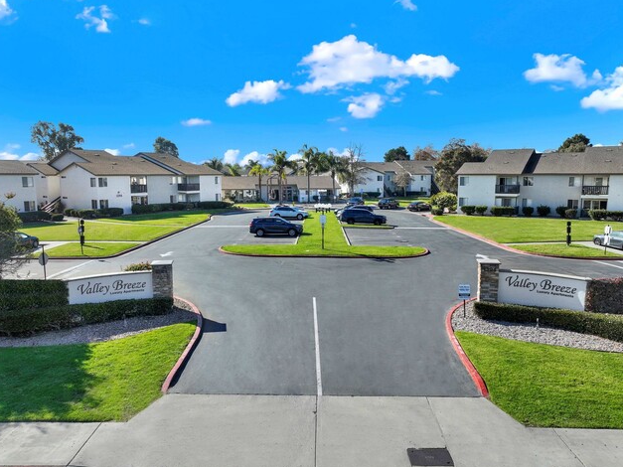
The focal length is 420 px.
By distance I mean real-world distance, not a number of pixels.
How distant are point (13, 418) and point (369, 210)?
124 ft

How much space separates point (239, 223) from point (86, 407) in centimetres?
3558

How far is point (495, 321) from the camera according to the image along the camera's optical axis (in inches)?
560

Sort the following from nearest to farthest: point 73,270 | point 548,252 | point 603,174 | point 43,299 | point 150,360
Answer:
point 150,360, point 43,299, point 73,270, point 548,252, point 603,174

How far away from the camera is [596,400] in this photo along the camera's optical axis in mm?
9124

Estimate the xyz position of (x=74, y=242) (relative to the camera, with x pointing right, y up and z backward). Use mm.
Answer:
(-17515, -692, -31156)

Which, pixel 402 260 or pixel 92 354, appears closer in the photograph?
pixel 92 354

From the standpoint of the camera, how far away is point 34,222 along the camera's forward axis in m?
47.3

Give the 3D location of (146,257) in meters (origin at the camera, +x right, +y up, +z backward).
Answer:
(-10.17, -1.50, -26.05)

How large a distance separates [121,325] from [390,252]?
53.8ft

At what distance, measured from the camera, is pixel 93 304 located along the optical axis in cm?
1423

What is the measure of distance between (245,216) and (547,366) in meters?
44.3

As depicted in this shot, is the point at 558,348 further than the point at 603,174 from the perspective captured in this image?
No

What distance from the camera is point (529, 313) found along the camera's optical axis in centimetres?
1401

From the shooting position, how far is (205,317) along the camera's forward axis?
1456cm

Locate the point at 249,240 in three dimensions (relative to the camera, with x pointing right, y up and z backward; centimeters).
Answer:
(-457, -55, -3131)

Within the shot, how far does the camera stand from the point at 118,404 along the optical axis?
898 centimetres

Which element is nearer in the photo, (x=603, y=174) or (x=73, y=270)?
(x=73, y=270)

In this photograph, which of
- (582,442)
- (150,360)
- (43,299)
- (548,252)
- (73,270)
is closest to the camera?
(582,442)

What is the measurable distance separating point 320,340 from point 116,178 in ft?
163

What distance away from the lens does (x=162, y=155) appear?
225 ft

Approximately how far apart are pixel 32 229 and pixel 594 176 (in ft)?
198

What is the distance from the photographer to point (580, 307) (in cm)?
1419
